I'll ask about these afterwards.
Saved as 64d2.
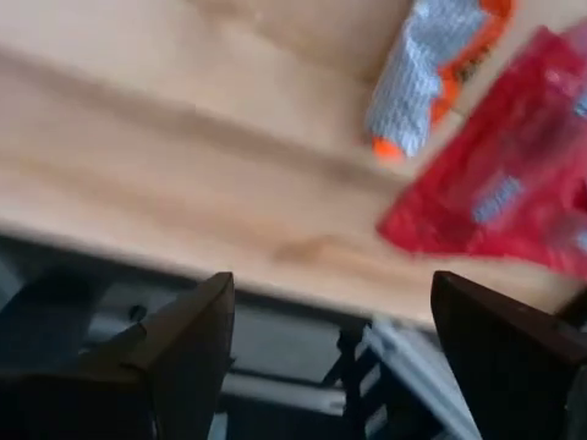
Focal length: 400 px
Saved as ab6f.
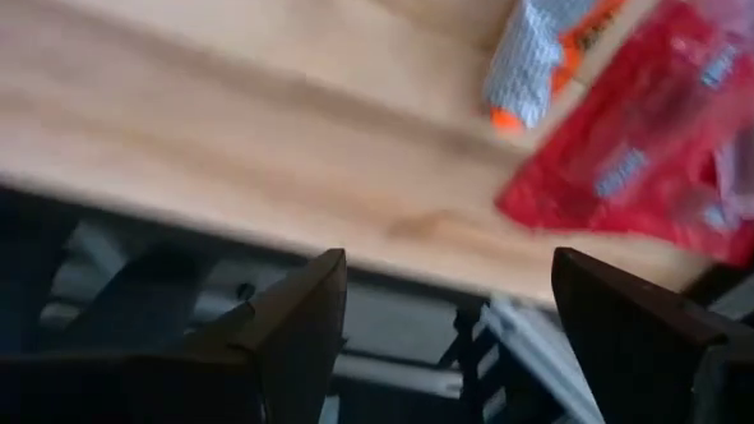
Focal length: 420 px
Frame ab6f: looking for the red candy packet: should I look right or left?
Right.
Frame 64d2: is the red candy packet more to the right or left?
Right.
